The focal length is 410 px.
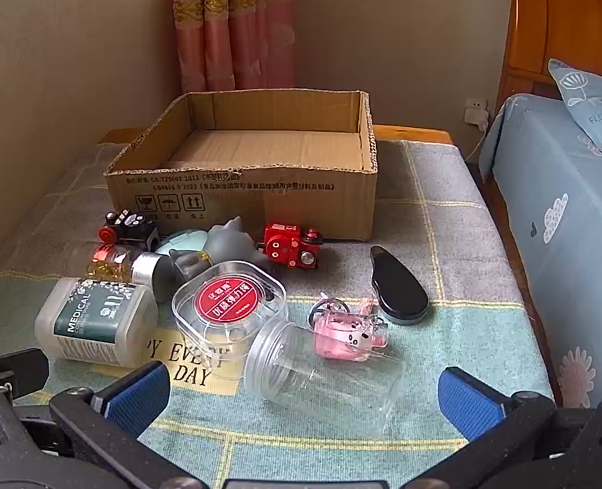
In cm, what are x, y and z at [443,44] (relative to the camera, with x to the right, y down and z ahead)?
(50.1, -71.8, 130.7)

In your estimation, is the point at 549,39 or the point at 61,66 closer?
the point at 61,66

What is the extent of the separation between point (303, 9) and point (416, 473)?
4.744 ft

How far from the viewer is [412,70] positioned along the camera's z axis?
54.67 inches

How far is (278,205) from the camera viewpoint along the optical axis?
37.4cm

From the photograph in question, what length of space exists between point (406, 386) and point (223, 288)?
0.486 ft

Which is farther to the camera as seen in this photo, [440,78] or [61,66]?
[440,78]

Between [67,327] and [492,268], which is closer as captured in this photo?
[67,327]

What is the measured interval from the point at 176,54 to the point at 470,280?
0.828m

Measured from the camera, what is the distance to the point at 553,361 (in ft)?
2.470

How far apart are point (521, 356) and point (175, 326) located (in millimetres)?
277

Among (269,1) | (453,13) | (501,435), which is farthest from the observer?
(453,13)

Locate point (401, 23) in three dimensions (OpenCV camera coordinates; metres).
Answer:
(0.348, -0.777, 1.290)

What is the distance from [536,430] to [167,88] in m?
0.939

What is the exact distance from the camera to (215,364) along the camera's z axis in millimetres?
276

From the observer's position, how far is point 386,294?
1.079 ft

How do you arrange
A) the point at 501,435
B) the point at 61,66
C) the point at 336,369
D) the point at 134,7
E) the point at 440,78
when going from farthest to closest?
the point at 440,78
the point at 134,7
the point at 61,66
the point at 336,369
the point at 501,435

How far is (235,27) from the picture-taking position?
819 millimetres

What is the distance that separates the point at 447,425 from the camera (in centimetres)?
24.7

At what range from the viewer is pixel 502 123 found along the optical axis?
4.033 feet

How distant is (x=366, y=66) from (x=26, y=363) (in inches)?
58.35

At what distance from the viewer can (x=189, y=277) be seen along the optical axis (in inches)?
12.20

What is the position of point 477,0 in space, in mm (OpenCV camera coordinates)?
(603, -857, 1180)
